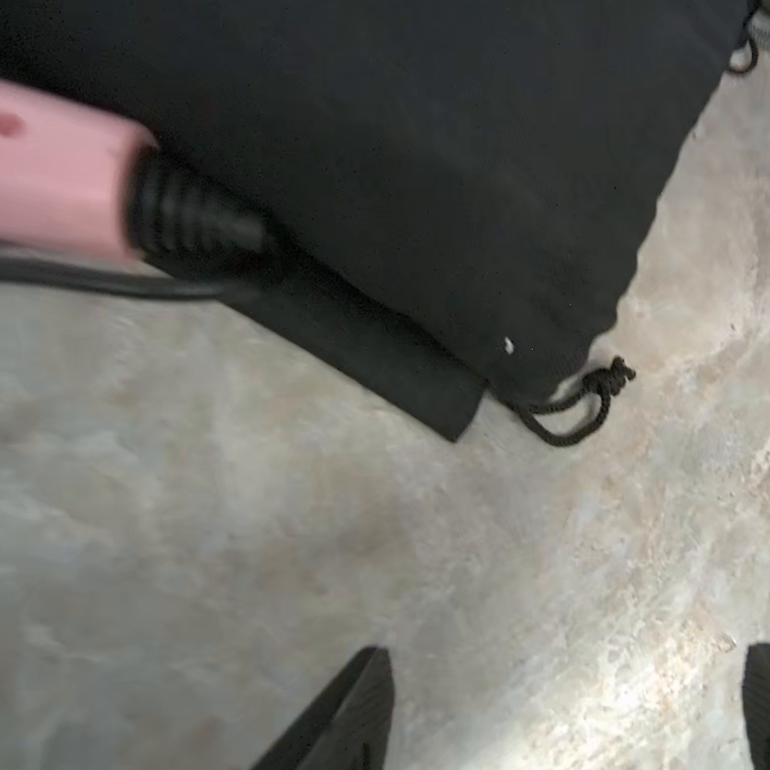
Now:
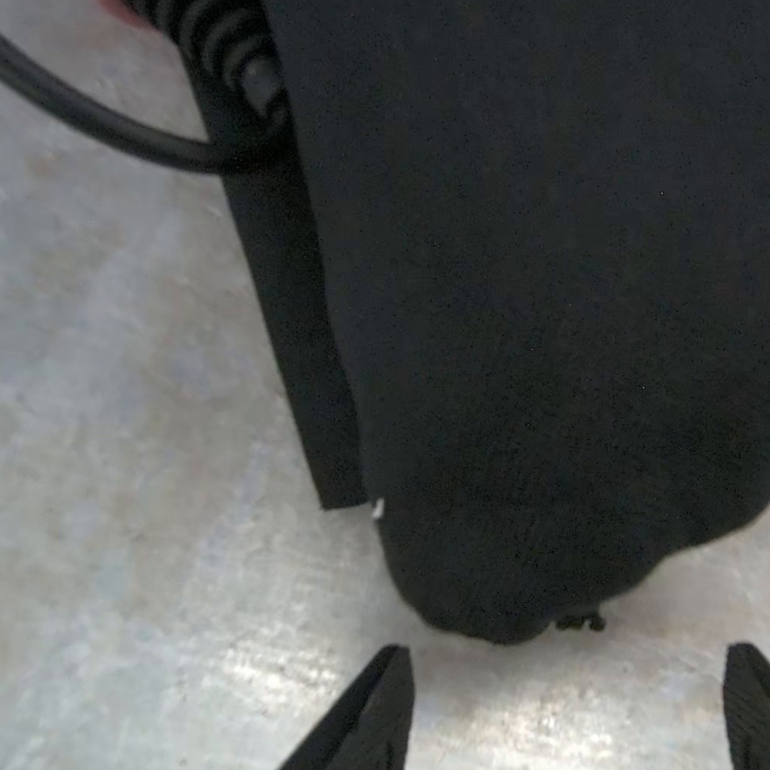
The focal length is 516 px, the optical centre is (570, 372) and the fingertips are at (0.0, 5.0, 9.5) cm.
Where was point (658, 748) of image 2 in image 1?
[704, 420]
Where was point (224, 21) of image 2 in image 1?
[207, 208]
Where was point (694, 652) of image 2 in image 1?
[683, 361]
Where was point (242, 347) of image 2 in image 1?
[333, 401]
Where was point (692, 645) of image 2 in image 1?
[679, 358]
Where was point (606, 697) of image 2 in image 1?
[664, 417]
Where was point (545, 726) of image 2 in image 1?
[648, 457]
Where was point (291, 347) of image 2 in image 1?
[377, 361]
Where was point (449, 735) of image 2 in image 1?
[610, 501]
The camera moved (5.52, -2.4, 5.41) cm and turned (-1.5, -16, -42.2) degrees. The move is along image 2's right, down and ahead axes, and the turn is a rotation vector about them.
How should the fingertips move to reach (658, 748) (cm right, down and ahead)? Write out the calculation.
Same point in image 1: (704, 420)
Lens distortion: small, but non-square pixels can throw off triangulation
Depth by eye: about 12.6 cm
Right of the camera: about 2.2 cm
Down from the camera: about 8.6 cm
Offset = (right, down, depth) - fingertips = (2.2, 8.6, 12.6) - (0.0, 5.0, 9.5) = (2.2, 3.6, 3.1) cm
Would the fingertips close on that exact spot? no
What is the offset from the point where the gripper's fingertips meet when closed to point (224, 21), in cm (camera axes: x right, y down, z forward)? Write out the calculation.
Same point in image 1: (207, 208)
Lens distortion: small
Corrected for the turn = (207, 208) rotated by (1.5, 16, 42.2) degrees = (558, 75)
Shift in x = 558 - 224 = 334 px
Pixels from centre = 558 - 570 = -12 px
Depth = (focal length * move right - pixels from centre * move ahead) / shift = (516 * 5.52 - (-12) * 5.41) / 334 = (2848.32 - (-64.92)) / 334 = 2913.24 / 334 = 8.7 cm
Right of the camera: about -5.8 cm
Down from the camera: about -5.6 cm
Offset = (right, down, depth) - fingertips = (-5.8, -5.6, 8.7) - (0.0, 5.0, 9.5) = (-5.8, -10.6, -0.8) cm
Would the fingertips close on that exact spot? no
